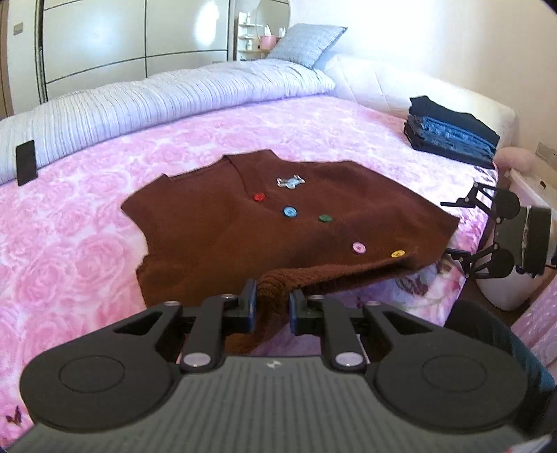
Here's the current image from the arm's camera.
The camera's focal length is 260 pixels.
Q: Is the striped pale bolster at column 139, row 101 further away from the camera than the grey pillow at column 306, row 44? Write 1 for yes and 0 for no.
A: 0
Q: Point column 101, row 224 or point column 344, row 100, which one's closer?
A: Point column 101, row 224.
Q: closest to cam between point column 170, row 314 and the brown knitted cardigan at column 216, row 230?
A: Point column 170, row 314.
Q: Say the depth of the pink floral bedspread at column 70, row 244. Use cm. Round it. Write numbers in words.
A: Thirty-four centimetres.
